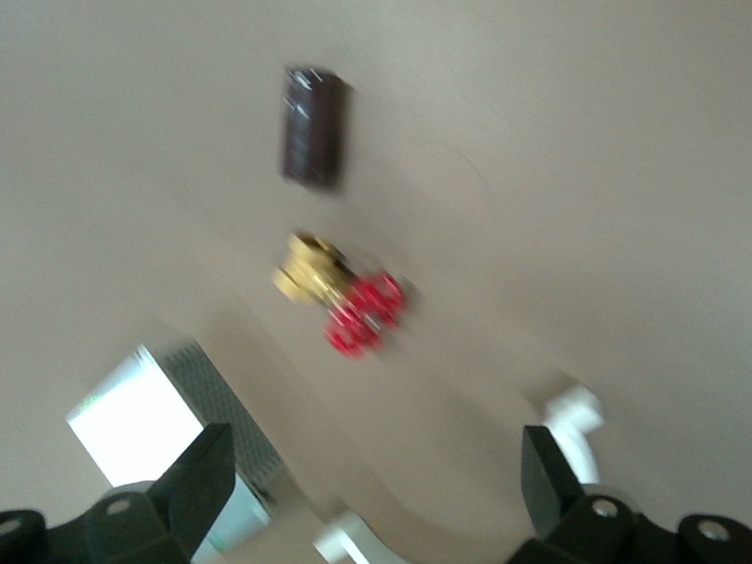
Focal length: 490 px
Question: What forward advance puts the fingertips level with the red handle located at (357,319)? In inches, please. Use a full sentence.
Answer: The gripper's remaining advance to be level with the red handle located at (357,319) is 3.9 inches.

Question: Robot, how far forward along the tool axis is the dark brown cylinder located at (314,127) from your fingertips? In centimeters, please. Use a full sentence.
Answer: The axial distance from the jaws to the dark brown cylinder located at (314,127) is 12.0 centimeters.

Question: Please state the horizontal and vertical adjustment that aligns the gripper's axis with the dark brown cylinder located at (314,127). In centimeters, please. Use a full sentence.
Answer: The alignment correction needed for the dark brown cylinder located at (314,127) in gripper coordinates is 4.2 centimeters to the left and 12.9 centimeters up.

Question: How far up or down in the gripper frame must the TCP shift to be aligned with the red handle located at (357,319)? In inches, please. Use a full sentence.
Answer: The gripper's vertical error to the red handle located at (357,319), expressed in its own frame, is 1.0 inches up.

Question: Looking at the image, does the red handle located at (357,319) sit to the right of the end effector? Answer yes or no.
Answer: No.

